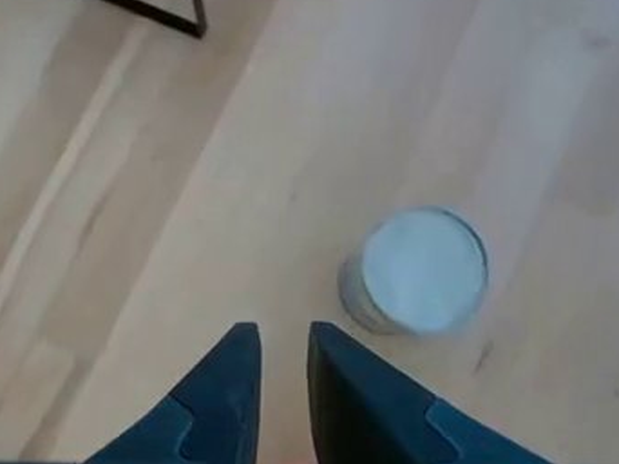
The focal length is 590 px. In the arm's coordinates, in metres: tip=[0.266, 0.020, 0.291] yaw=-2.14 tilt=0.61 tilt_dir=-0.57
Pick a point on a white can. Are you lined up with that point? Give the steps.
White can: pixel (415, 274)
Going straight down, the gripper lands at: (242, 388)
Offset right in the image ≈ 0.091 m
Offset up in the image ≈ 0.056 m
Image right, in the arm's axes = (cos(yaw), sin(yaw)) = (cos(-2.14), sin(-2.14)) = (-0.539, -0.842)
Image up, in the arm's axes = (-sin(yaw), cos(yaw)) = (0.842, -0.539)
Move = offset right · image right + offset up · image up = 0.091 · (-0.539, -0.842) + 0.056 · (0.842, -0.539) = (-0.002, -0.107) m
Target = tip + move = (0.266, 0.020) + (-0.002, -0.107) = (0.264, -0.087) m
Distance to move = √((-0.002)² + (-0.107)²) = 0.107 m
Lined up (within 0.02 m)? 0.107 ≥ 0.02, so no
